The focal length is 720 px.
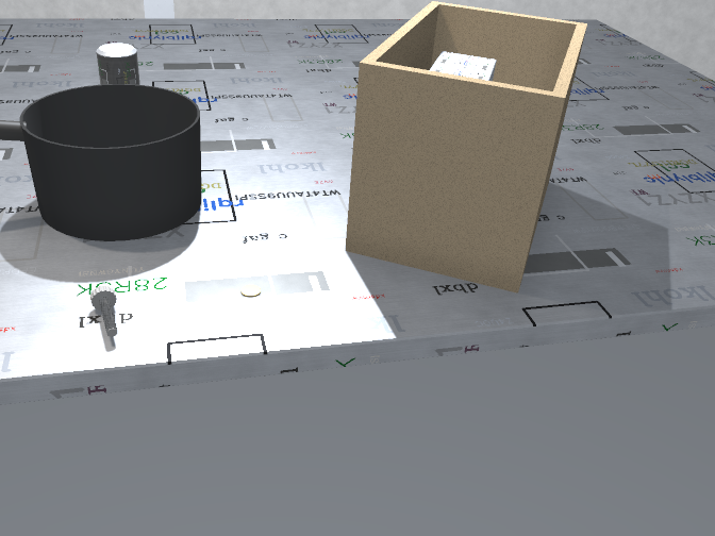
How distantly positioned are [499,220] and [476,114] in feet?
0.38

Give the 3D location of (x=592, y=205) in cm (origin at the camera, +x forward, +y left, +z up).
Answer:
(97.4, -31.5, 8.4)

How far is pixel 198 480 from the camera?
62.05 inches

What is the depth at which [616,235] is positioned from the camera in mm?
910

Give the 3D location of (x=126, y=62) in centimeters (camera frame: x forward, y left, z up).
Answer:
(96.1, 31.1, 27.7)

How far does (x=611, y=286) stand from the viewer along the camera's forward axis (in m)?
0.81

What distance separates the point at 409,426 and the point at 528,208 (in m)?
1.12

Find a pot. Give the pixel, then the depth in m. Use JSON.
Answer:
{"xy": [94, 177], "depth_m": 0.765}

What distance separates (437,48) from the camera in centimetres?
97.0

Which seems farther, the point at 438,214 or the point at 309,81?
the point at 309,81

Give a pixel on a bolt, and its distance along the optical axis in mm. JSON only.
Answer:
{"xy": [105, 304], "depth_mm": 686}

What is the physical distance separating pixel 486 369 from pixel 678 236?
109.2cm

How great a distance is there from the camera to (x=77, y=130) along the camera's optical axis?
91.0cm

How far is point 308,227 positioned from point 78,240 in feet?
0.87

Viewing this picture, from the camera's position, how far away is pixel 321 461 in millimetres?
1649

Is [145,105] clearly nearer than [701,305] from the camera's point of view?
No

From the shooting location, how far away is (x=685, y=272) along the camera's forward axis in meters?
0.85

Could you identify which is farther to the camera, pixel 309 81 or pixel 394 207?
pixel 309 81

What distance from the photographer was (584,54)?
1581 millimetres
